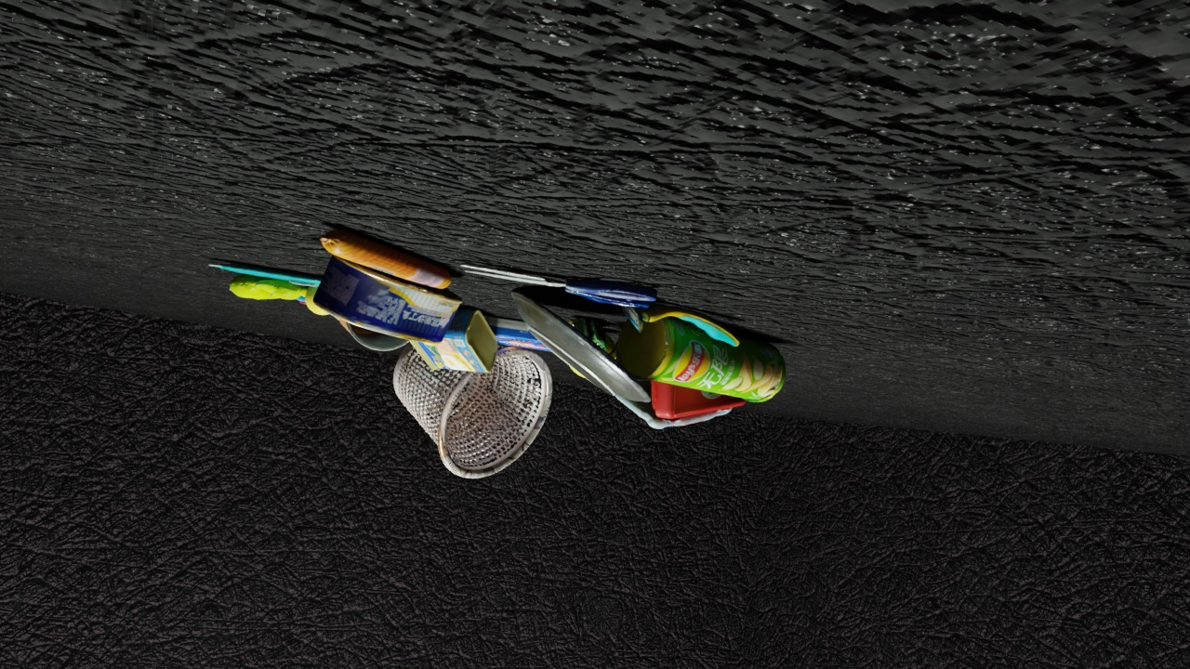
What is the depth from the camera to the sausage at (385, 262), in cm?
70.4
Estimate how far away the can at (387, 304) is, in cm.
76.8
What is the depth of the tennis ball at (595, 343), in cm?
111.6
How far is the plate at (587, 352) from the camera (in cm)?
86.5
